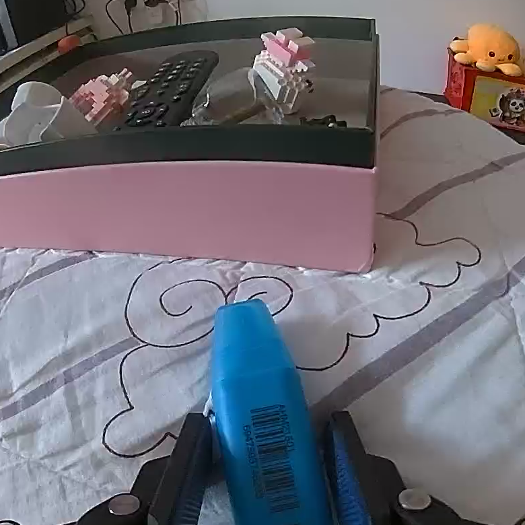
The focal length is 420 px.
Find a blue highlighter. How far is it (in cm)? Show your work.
Pixel: (274, 473)
Edge pixels: (227, 483), (321, 463)
Apparent span = √((321 - 227)² + (483 - 463)²) = 96 px
Physical span ≈ 2.4 cm
Depth = focal length · physical span / apparent span = 420 · 2.4 / 96 = 10.5 cm
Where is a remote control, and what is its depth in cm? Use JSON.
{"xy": [162, 102], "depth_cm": 21.3}
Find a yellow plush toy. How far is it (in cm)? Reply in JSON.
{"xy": [487, 48], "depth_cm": 73.1}
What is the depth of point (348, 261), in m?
0.153
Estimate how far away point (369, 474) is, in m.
0.085
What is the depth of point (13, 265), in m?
0.183
